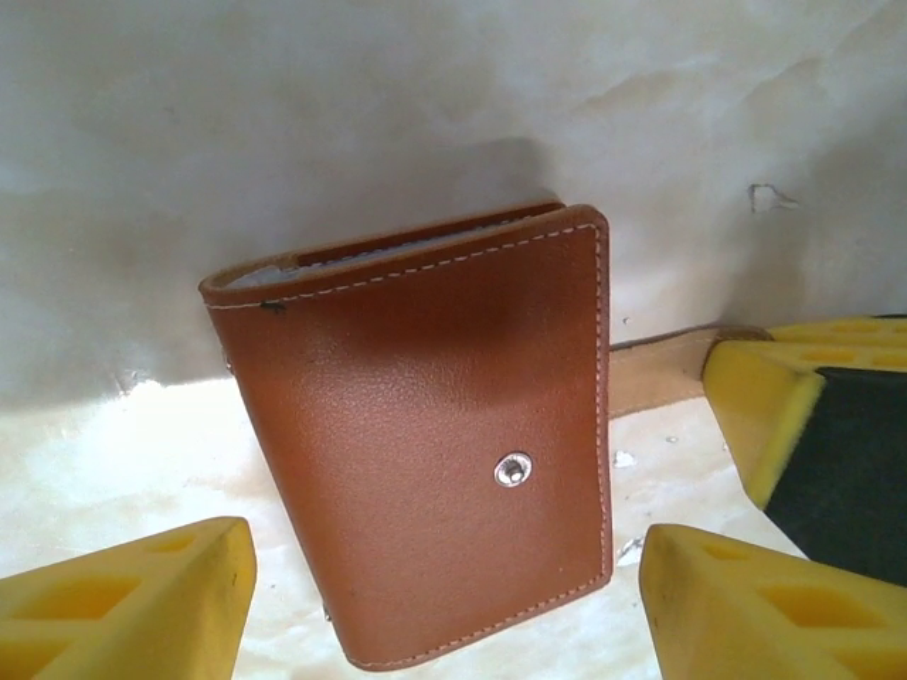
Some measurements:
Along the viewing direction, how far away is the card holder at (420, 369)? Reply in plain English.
The range from the camera to the card holder at (420, 369) is 105 millimetres.

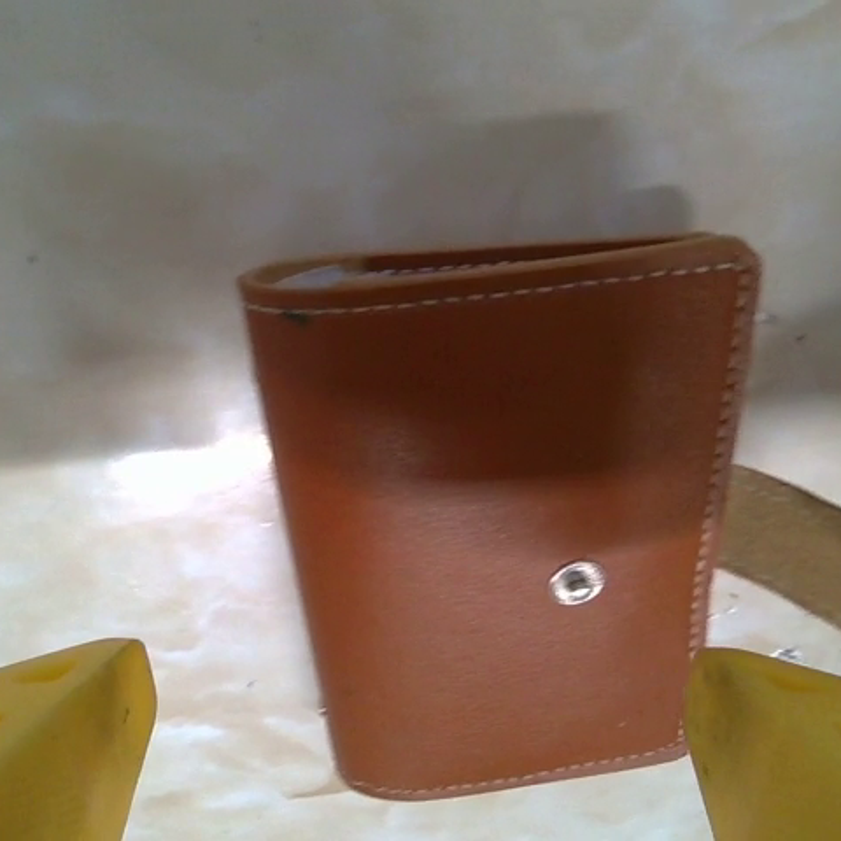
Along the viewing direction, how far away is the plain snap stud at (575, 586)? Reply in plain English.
The range from the camera to the plain snap stud at (575, 586) is 114 millimetres.

